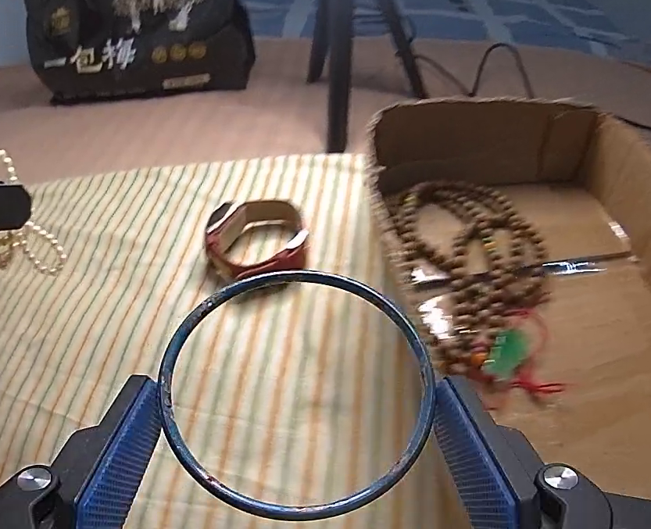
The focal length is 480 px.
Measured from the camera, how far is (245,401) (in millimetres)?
207

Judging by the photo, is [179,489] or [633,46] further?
[633,46]

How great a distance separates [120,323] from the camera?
9.42 inches

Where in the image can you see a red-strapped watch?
(260, 245)

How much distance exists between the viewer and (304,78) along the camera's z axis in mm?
448

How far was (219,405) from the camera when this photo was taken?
0.678ft

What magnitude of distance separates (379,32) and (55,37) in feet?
1.256

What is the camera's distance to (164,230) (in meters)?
0.288

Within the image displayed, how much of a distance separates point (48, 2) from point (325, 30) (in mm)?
280

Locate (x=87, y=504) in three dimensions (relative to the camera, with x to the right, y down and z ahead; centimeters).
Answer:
(-3.9, 4.1, 6.6)

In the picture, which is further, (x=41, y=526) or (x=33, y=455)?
(x=33, y=455)

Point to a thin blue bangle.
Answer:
(182, 353)

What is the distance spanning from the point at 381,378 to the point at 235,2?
0.346m

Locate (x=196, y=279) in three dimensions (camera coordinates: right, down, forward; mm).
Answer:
(-71, 8, 260)

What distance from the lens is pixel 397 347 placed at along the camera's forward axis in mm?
224

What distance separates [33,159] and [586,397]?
0.446 m

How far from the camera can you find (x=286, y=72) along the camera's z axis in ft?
1.490

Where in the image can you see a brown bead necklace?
(472, 251)

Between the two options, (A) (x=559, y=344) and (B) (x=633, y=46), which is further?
(B) (x=633, y=46)

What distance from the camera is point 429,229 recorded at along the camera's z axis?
26.7 cm
